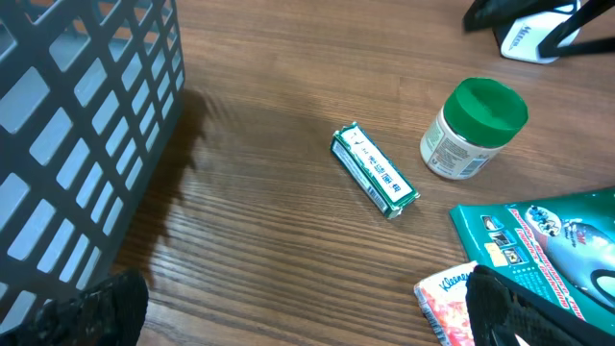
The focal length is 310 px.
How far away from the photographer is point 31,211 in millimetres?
138

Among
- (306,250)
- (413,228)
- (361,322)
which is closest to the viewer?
(361,322)

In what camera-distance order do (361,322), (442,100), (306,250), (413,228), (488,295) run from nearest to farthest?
(488,295), (361,322), (306,250), (413,228), (442,100)

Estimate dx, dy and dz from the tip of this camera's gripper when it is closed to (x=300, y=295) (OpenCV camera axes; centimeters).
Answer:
(-0.6, 6.4, 15.4)

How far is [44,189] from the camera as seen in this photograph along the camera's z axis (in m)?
0.144

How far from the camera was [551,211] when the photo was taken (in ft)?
0.991

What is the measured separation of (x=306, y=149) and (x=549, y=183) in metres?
0.268

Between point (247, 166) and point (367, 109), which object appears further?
point (367, 109)

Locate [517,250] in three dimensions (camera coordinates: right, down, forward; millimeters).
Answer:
(184, 68, 273)

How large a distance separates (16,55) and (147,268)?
180 mm

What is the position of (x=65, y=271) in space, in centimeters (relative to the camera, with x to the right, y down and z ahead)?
(-13.9, 5.6, 17.6)

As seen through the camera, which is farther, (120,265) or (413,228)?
(413,228)

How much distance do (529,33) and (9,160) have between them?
21.67 inches

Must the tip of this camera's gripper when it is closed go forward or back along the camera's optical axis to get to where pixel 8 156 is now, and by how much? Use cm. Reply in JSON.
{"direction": "forward", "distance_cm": 2.6}

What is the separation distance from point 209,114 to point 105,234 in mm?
170

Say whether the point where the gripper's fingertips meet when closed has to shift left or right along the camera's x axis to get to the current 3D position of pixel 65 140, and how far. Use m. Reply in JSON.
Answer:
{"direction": "left", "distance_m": 0.117}

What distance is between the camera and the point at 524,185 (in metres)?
0.333

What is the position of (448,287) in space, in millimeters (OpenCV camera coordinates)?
(106, 87, 237)

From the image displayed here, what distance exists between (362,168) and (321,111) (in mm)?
104

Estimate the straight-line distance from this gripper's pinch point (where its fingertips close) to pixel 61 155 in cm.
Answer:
13.7

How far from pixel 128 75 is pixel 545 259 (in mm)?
360

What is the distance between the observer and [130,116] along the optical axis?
21.0 centimetres

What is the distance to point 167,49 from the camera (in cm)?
25.0

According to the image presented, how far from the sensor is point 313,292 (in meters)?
0.252

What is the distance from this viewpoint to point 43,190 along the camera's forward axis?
0.144 metres

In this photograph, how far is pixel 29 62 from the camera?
12.1 cm

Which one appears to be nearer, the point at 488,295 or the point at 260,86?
the point at 488,295
